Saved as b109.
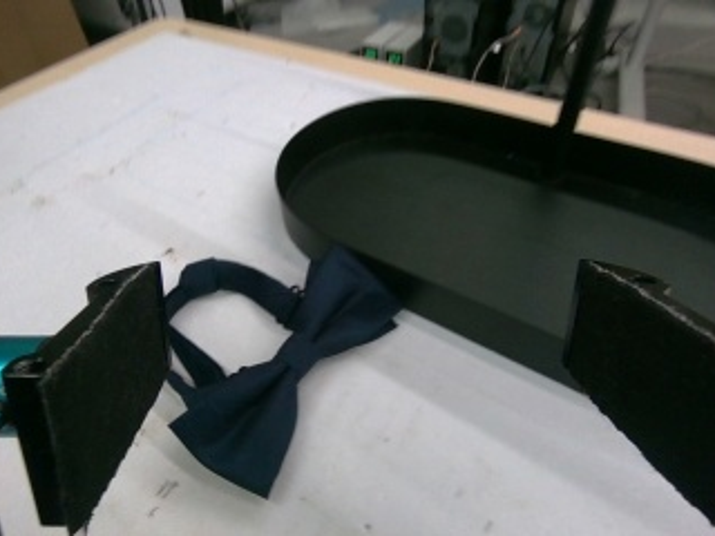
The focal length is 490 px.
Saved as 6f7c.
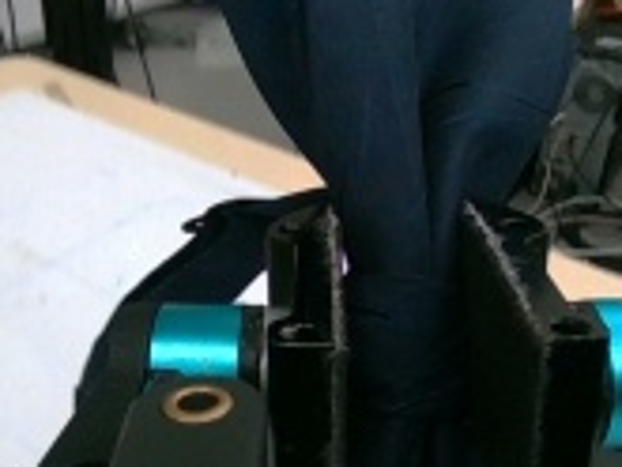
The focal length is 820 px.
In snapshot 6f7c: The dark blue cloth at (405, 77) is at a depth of 10.0 centimeters.
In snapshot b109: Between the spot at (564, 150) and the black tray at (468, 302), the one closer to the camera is the black tray at (468, 302).
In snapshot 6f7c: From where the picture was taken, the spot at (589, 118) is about 163.4 centimeters away.
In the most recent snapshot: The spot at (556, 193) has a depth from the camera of 172.0 centimeters.
